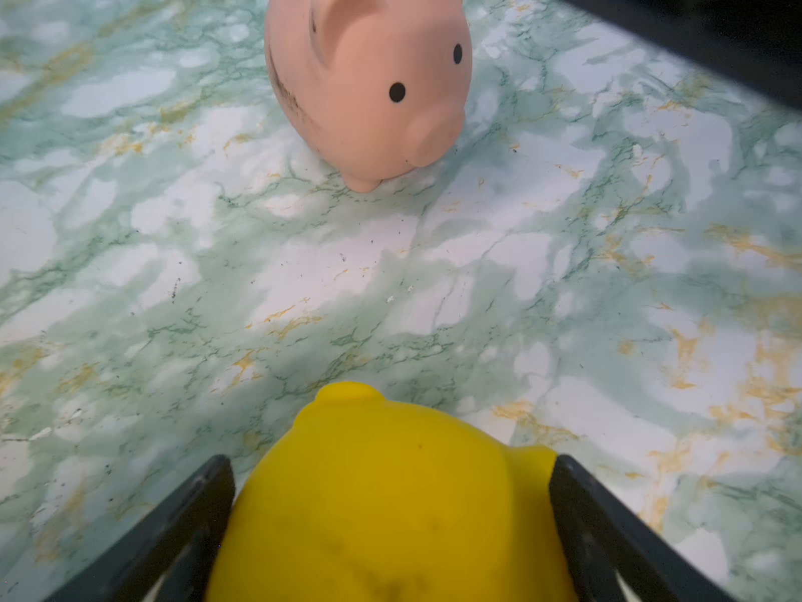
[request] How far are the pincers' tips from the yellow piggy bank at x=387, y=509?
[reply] 0.9 inches
